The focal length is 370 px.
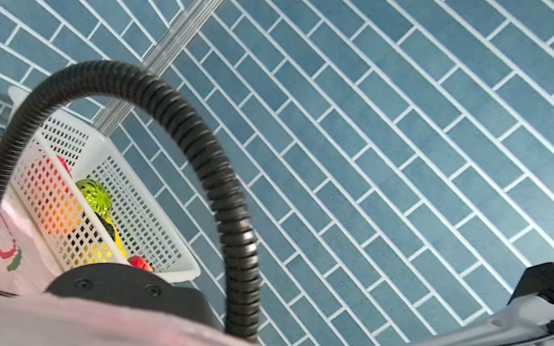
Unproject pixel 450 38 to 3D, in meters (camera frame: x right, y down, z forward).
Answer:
(0.259, -0.191, 0.753)

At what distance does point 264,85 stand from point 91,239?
0.456 metres

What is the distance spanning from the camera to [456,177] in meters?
0.722

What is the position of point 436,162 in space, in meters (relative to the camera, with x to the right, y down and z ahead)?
(0.248, -0.006, 0.728)

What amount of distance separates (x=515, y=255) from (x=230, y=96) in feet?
1.760

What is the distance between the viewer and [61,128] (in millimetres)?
614

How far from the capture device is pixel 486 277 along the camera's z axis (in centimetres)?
69.8

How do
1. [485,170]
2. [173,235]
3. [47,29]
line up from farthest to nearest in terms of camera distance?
[485,170] > [173,235] > [47,29]

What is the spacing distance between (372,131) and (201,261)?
1.255 feet

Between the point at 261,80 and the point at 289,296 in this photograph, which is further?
the point at 261,80

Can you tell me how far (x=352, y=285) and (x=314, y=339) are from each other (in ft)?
0.385

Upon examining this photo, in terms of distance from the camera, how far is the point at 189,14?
2.591ft

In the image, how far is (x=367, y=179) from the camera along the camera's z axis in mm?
737

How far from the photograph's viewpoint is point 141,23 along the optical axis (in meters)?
0.712

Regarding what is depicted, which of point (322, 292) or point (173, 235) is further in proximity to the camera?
point (322, 292)

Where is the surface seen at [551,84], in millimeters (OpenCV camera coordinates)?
(387, -110, 729)

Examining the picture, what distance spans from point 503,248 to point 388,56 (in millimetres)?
346

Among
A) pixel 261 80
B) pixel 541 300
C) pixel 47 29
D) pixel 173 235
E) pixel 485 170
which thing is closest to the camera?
pixel 541 300

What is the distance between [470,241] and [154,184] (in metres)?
0.573

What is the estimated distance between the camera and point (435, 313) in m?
0.697

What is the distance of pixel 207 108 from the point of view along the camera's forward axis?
0.791 meters

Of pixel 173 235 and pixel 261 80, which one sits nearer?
pixel 173 235

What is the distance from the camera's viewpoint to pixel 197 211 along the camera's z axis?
2.498ft
